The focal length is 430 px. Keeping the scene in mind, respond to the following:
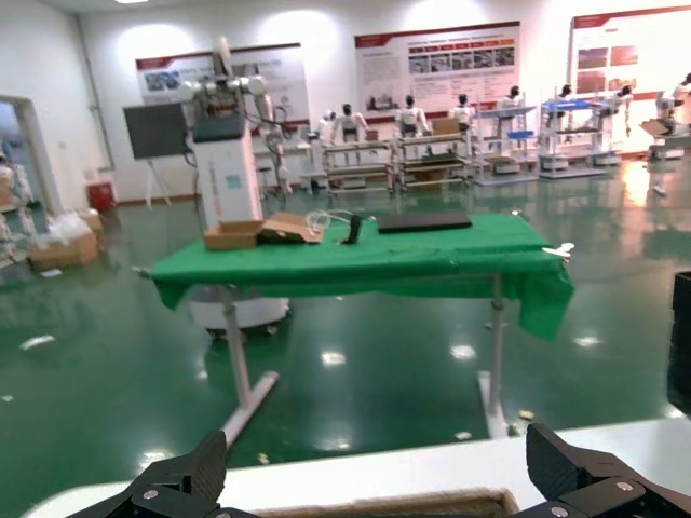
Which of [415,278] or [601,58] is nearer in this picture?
[415,278]

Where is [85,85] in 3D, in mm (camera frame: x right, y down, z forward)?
(-4679, -3111, 7601)

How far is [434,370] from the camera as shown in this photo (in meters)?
1.95

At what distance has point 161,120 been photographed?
23.878 ft

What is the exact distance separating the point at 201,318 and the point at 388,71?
606.2 cm

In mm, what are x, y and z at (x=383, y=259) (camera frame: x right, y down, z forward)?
(113, 7, 1195)

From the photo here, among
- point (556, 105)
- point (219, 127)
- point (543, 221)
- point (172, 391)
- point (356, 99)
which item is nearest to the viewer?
point (172, 391)

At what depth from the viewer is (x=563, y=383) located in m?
1.76

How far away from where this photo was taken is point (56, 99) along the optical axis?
701.8 cm

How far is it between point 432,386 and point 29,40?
8.15 m

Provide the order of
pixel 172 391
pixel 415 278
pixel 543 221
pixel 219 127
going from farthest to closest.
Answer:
1. pixel 543 221
2. pixel 219 127
3. pixel 172 391
4. pixel 415 278

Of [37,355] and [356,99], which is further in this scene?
[356,99]

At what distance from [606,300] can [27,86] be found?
8.18 meters

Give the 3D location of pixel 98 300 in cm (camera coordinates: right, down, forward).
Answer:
(-197.7, 35.1, 339.3)

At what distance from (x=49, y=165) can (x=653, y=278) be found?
26.793 ft

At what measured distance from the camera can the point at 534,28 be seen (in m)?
6.80

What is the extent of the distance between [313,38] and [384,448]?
7.20 meters

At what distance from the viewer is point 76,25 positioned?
738.4cm

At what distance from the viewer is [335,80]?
733.6 centimetres

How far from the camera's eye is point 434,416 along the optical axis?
1.64 meters

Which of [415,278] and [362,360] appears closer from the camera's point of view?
[415,278]

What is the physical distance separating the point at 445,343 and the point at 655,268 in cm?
182.4

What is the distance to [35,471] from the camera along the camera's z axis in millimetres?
1575
